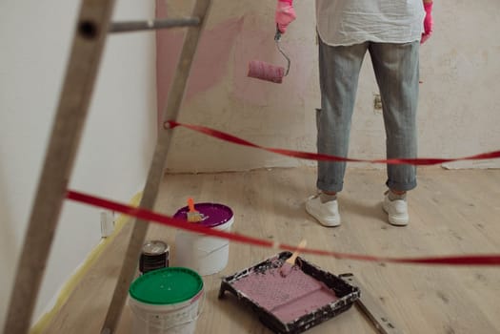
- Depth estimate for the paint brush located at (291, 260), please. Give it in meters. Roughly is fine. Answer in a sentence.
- The z-distance from the camera to the paint brush located at (291, 260) is 2.94 meters.
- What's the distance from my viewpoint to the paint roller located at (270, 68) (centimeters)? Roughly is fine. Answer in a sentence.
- From the lens, the paint roller located at (270, 68) is about 358 centimeters away.
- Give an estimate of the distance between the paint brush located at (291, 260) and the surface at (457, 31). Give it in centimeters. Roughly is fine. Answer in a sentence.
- The straight-line distance between the paint brush located at (291, 260) and the surface at (457, 31) is 175 centimeters.
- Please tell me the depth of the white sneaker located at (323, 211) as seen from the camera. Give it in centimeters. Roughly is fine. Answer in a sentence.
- The estimated depth of the white sneaker located at (323, 211) from the camera is 345 centimeters.
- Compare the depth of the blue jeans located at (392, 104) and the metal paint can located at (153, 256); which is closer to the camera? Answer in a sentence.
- Of the blue jeans located at (392, 104) and the metal paint can located at (153, 256), nearest the camera position is the metal paint can.
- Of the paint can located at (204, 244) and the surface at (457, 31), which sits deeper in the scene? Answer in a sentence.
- Of the two, the paint can located at (204, 244) and the surface at (457, 31), the farther is the surface at (457, 31).
